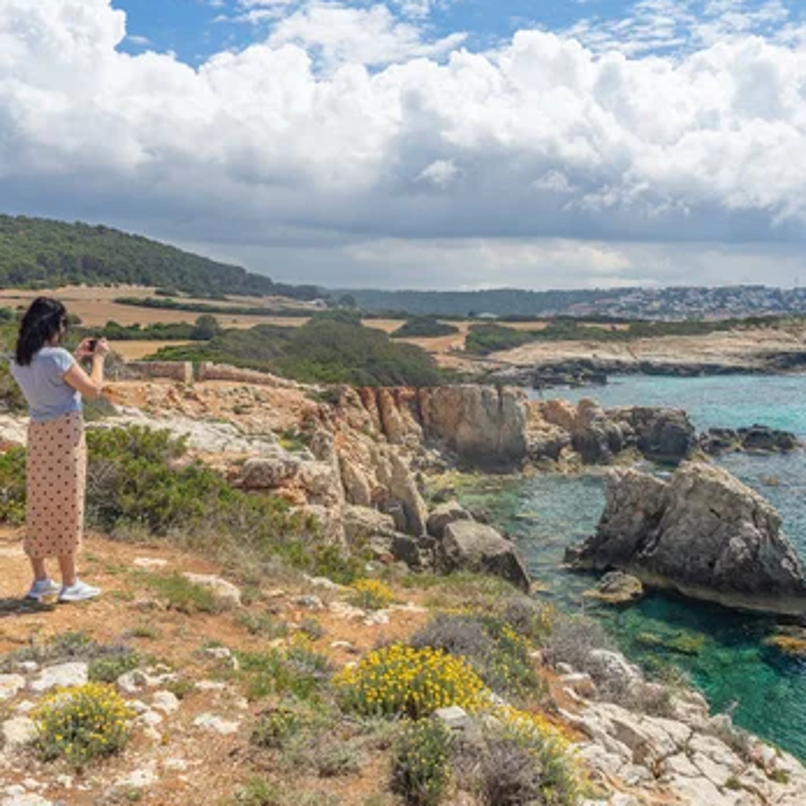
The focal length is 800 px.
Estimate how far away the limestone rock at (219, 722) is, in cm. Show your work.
Opposite edges: (194, 718), (238, 730)
Actual span ≈ 32.4 cm
Span in pixels = √((238 - 194)² + (730 - 718)²) = 46 px
Distance = focal length · actual span / span in pixels = 800 · 32.4 / 46 = 563.5 cm
